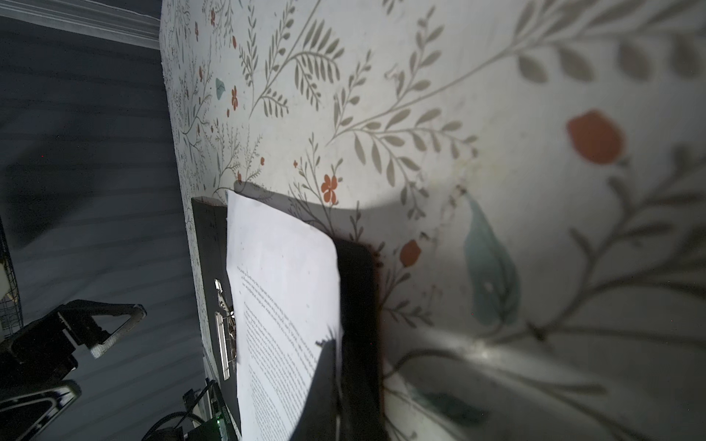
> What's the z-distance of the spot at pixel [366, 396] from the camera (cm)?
approx. 6.7 cm
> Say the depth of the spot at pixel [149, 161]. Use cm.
approx. 61.1 cm
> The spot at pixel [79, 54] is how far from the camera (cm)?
approx. 52.2 cm
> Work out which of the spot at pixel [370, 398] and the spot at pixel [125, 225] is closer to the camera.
the spot at pixel [370, 398]
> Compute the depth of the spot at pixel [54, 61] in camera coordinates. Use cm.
approx. 50.2 cm
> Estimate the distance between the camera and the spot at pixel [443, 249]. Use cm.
approx. 7.2 cm
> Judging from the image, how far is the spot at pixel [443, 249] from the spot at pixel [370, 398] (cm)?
approx. 4.3 cm
